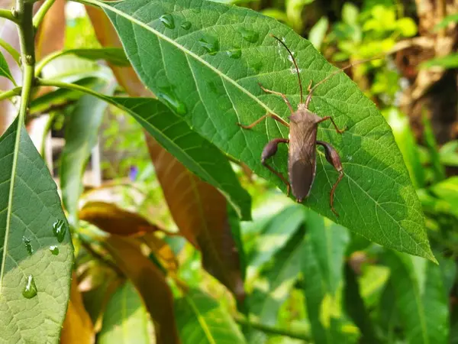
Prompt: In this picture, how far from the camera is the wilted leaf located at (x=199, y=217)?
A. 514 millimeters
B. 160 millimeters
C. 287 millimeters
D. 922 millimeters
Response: C

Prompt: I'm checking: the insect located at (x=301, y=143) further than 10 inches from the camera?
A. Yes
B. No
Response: B

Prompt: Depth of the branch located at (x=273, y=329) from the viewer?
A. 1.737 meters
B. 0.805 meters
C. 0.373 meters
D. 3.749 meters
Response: C

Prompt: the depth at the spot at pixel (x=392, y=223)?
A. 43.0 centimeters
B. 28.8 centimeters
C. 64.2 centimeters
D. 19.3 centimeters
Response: D

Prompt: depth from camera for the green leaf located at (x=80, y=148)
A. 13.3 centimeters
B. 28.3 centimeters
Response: B

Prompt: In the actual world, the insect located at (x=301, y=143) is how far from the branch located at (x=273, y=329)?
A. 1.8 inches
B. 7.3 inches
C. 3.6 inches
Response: B

